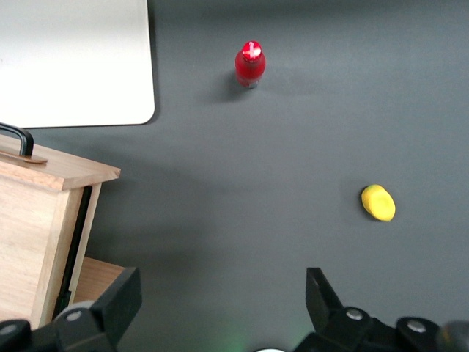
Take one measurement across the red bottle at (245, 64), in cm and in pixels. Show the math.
Physical span: about 4.9 cm
Opposite edges: (235, 64), (265, 64)
Span in pixels = 265 - 235 = 30 px
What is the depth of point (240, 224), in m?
0.63
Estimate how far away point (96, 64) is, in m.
0.58
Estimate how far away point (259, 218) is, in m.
0.63
